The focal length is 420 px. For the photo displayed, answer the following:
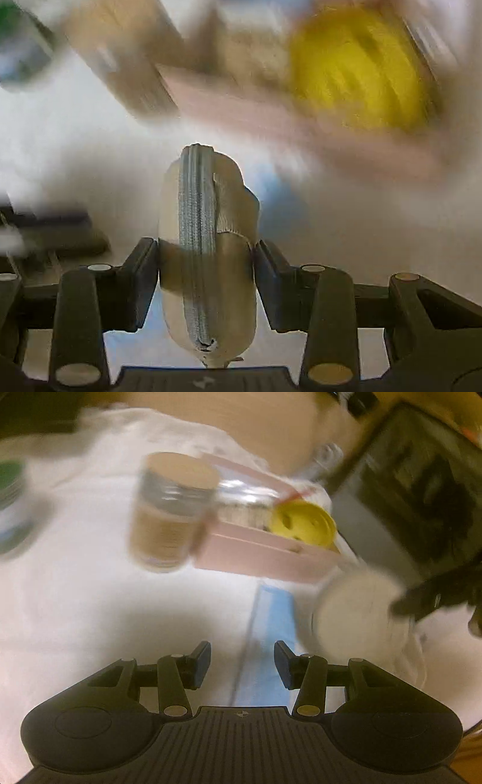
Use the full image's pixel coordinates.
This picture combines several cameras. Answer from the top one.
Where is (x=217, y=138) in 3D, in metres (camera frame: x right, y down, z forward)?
(-0.017, -0.042, 0.310)

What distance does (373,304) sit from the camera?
3.45 inches

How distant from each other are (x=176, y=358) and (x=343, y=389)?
0.710ft

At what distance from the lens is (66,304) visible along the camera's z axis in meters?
0.08

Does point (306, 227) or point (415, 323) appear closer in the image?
point (415, 323)

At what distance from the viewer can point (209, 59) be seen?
31.1 centimetres

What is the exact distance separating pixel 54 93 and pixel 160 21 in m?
0.16

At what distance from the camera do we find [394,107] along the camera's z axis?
9.39 inches

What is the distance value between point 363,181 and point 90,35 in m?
0.21

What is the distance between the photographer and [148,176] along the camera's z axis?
312 mm

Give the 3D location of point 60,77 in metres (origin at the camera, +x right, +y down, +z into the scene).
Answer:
(-0.178, -0.115, 0.383)

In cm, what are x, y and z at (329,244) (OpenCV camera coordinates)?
(5.5, 3.0, 26.1)

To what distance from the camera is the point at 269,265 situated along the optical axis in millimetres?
109

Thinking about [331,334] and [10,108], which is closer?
[331,334]

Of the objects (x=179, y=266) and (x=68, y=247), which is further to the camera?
(x=68, y=247)

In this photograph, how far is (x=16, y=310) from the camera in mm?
76

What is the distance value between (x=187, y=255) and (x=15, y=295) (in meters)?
0.05

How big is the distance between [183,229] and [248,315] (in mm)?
31

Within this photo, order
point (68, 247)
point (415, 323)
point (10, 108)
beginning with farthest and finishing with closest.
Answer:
1. point (10, 108)
2. point (68, 247)
3. point (415, 323)

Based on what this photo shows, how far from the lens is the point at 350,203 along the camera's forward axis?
0.877 feet

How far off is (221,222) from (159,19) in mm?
206

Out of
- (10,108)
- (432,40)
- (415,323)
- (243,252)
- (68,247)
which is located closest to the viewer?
(415,323)

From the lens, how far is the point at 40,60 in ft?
1.28
